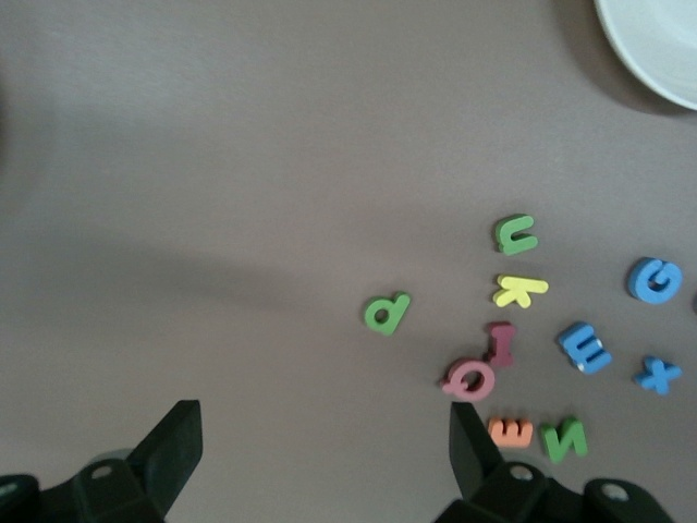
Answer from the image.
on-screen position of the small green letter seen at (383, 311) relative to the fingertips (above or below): Above.
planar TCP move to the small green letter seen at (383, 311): Right: 3.3 cm, up: 1.8 cm.
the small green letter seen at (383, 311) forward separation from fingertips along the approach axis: 14.0 cm.
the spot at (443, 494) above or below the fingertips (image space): Below.
